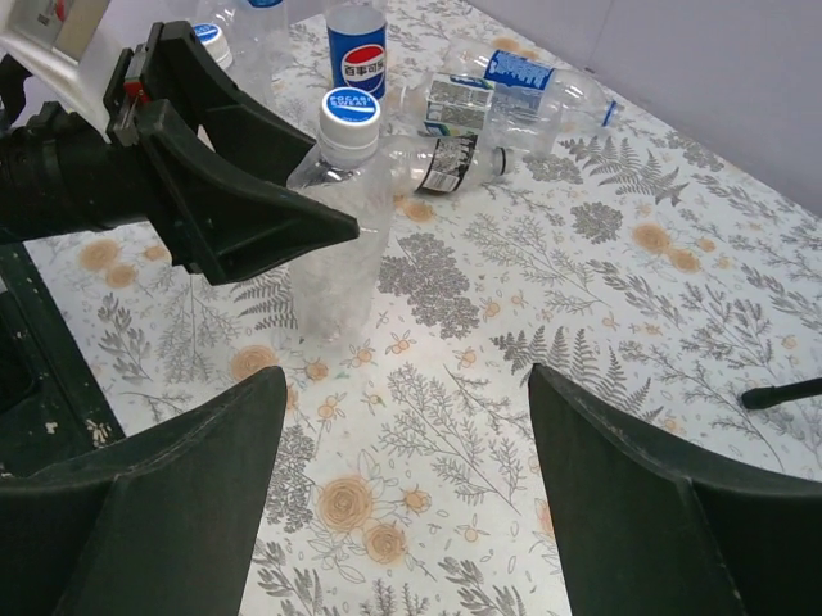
The lateral correction needed for the cap at (349, 114) is to the left.
To line the gripper up with the bottle at (355, 22), it needs to move 5.5 cm left.
Only counting the approach direction, the bottle at (355, 22) is forward of the fingertip plane by 44.0 cm.
The remaining forward travel before the fingers are even with the cap at (349, 114) is 14.7 cm.
